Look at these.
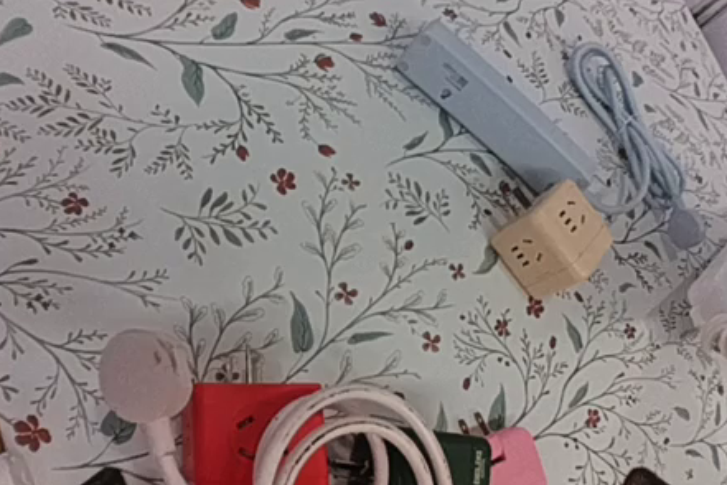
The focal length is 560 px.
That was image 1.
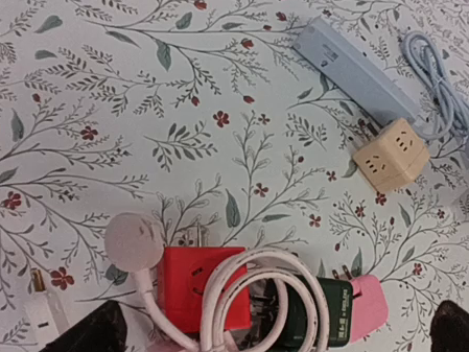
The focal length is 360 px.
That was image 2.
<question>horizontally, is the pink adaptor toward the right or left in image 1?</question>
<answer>right</answer>
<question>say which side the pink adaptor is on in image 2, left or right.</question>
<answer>right</answer>
